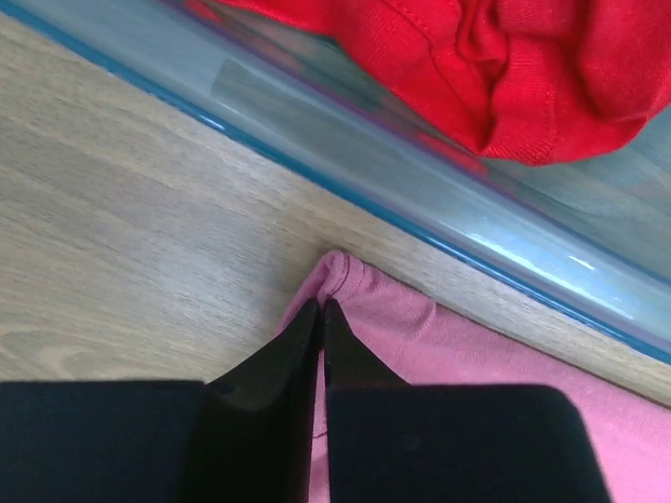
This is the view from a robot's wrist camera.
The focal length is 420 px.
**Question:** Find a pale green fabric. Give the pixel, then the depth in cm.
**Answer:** no pale green fabric visible

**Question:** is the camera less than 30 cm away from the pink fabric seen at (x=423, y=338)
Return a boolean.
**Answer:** true

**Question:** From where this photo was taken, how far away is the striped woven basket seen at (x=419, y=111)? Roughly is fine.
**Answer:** not visible

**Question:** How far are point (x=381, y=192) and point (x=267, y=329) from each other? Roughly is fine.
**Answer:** 7 cm

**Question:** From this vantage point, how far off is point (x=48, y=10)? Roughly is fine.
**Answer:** 13 cm

